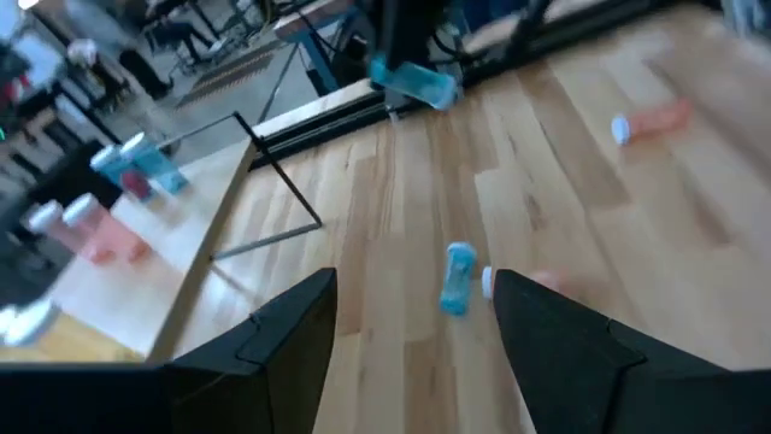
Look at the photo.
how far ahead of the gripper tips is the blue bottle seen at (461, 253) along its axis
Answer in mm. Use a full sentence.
Measured along the approach axis, the fingertips are short of the blue bottle seen at (461, 253) by 228 mm.
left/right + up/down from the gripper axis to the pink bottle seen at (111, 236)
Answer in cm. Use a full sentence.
In the gripper frame, pointing the fingers straight at the pink bottle seen at (111, 236) calls for a shift of 24.7 cm to the left and 7.1 cm down.
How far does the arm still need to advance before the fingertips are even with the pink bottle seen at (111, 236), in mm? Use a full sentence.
Only counting the approach direction, the pink bottle seen at (111, 236) is forward of the fingertip plane by 208 mm.
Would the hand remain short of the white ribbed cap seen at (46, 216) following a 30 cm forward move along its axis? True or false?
false
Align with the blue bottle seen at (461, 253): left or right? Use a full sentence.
The side of the gripper that the blue bottle seen at (461, 253) is on is the right.
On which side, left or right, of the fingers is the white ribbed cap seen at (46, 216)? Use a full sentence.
In the photo, the white ribbed cap seen at (46, 216) is found to the left of the gripper.
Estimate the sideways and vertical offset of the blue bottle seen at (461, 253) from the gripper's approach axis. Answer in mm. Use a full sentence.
To center the blue bottle seen at (461, 253) on the tool axis, the gripper moves 56 mm to the right and 95 mm down.
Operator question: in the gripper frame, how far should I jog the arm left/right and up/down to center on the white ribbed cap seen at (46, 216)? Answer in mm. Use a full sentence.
In the tool frame, pointing the fingers straight at the white ribbed cap seen at (46, 216) calls for a shift of 308 mm to the left and 56 mm down.
